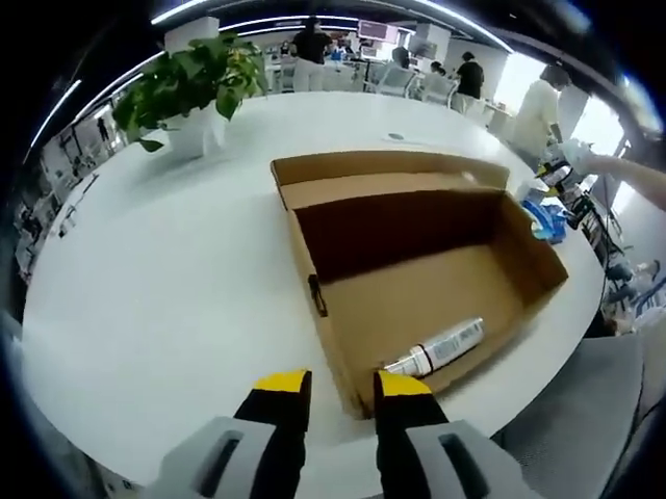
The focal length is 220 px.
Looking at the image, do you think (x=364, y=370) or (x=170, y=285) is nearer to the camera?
(x=364, y=370)

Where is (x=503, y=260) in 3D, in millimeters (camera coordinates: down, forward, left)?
(-17, 266, -240)

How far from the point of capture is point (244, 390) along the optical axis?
166mm

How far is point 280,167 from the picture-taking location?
0.897 ft

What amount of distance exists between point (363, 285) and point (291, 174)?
187 mm

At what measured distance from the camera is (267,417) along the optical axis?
0.07 metres

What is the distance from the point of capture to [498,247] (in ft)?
0.89

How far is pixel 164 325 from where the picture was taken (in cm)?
18.5

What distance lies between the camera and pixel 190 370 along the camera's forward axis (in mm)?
166

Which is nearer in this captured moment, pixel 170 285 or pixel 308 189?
pixel 170 285

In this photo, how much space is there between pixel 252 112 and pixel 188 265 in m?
0.61

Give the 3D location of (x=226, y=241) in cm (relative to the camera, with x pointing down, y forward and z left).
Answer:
(-3.9, 25.3, 15.1)

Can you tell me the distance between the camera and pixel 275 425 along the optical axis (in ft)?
0.20

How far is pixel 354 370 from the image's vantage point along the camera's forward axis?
7.18 inches

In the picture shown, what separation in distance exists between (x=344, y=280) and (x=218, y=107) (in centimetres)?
36.7

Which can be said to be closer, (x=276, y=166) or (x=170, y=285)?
(x=170, y=285)

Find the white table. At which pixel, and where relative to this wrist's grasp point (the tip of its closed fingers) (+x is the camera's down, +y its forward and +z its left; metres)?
(155, 300), offset (-0.014, 0.074, 0.232)

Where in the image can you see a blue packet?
(542, 219)

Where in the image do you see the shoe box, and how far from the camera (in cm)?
(417, 280), 24.0 cm

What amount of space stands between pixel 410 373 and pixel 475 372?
92mm
